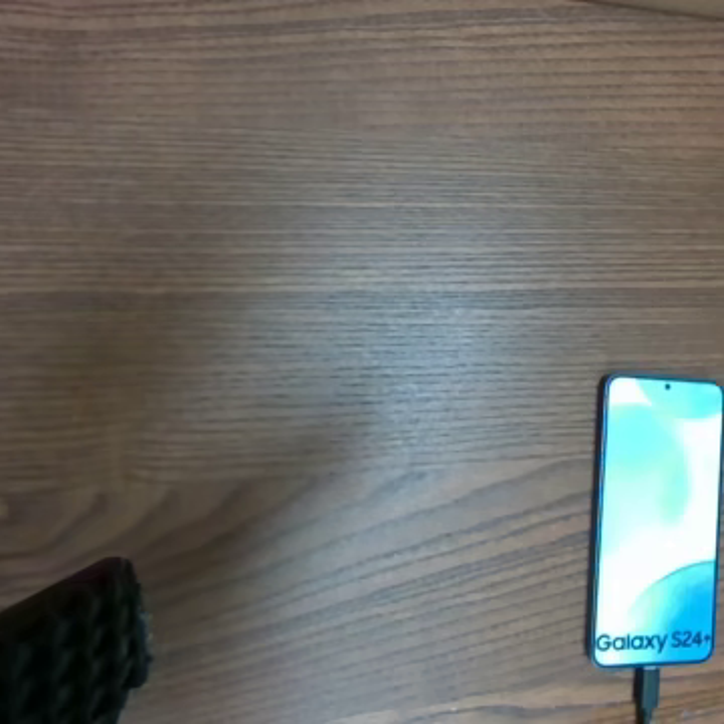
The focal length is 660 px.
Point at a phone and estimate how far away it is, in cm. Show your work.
Pixel: (662, 433)
Endpoints: (650, 664), (663, 377)
Apparent size = √((663 - 650)² + (664 - 377)²) = 287 px
Actual size ≈ 15.7 cm
Depth = focal length × actual size / apparent size = 660 × 15.7 / 287 = 36.1 cm
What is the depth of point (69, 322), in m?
0.291
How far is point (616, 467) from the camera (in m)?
0.352
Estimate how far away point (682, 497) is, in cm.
36.1
